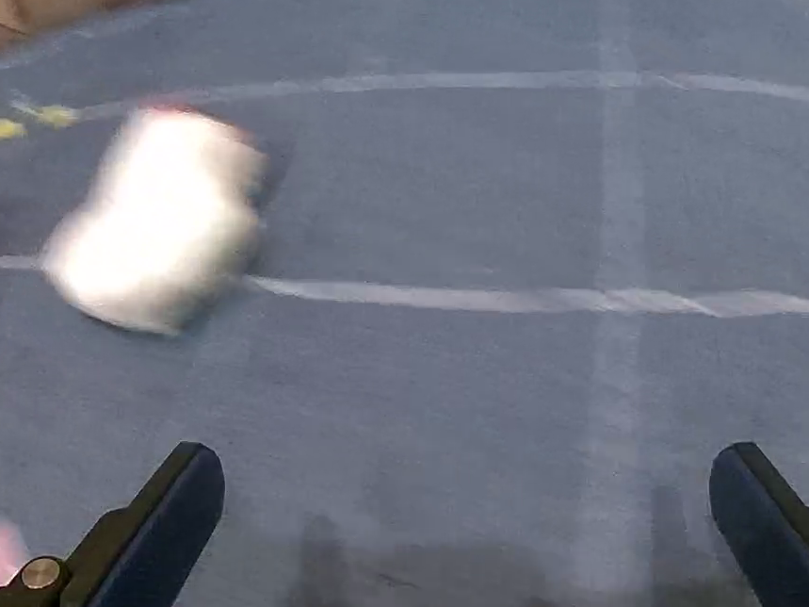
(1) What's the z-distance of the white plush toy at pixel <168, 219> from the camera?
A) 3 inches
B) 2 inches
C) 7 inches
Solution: C)
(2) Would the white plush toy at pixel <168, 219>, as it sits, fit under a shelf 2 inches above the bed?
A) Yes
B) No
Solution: A)
